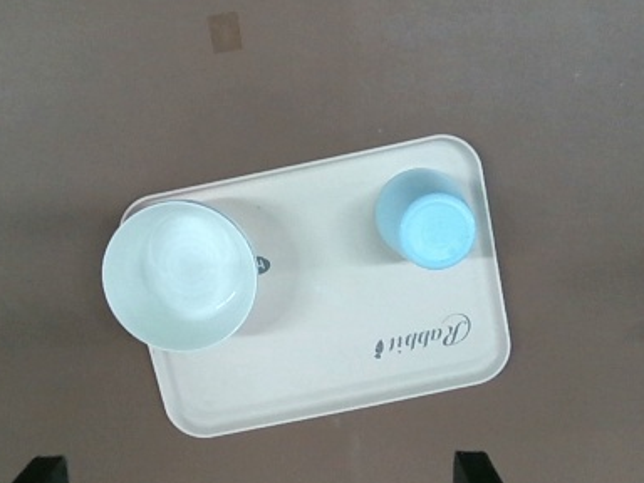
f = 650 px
> Would cropping away the right half of this picture keep the white bowl-like cup located at 178,262 in view?
yes
> Someone who gets it right says the white bowl-like cup located at 178,262 is on which side of the gripper in the camera view, left or right?
left
> Does a leftward nudge carry the light blue cup located at 425,220 away from the centre or toward the centre of the image?
toward the centre
